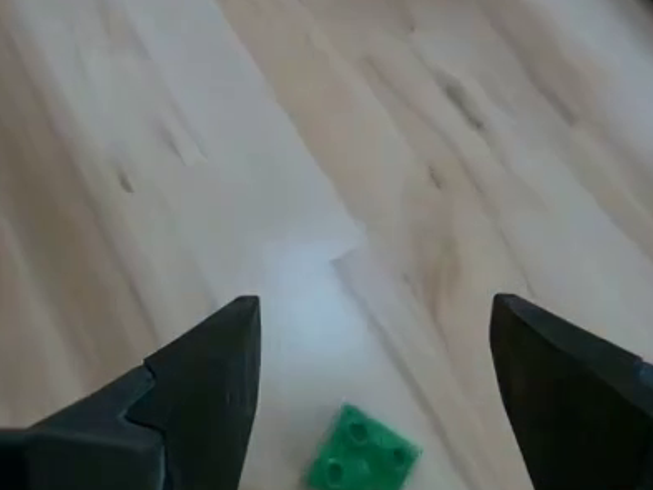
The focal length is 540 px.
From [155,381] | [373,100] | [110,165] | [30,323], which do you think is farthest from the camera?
[373,100]

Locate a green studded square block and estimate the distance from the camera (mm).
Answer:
(363, 462), 195 mm

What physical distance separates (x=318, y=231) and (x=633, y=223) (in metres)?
0.15

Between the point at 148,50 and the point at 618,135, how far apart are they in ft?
0.79

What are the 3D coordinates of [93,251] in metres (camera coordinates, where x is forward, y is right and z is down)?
(0.225, -0.098, 0.003)

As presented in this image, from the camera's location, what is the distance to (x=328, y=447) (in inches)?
7.78

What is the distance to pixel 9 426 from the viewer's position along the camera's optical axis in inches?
7.90

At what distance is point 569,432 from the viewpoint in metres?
0.08

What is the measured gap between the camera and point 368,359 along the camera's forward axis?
0.733 feet

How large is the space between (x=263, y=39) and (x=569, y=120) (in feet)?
0.53

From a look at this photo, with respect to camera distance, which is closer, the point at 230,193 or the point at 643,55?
the point at 230,193

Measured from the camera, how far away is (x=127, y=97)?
0.819 feet

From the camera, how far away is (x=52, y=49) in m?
0.25

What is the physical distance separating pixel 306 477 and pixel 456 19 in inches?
9.37

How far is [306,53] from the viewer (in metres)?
0.27

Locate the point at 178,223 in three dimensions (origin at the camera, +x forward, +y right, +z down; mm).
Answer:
(233, -64, -9)

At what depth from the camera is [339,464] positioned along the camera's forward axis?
194 millimetres

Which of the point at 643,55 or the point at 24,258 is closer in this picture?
the point at 24,258
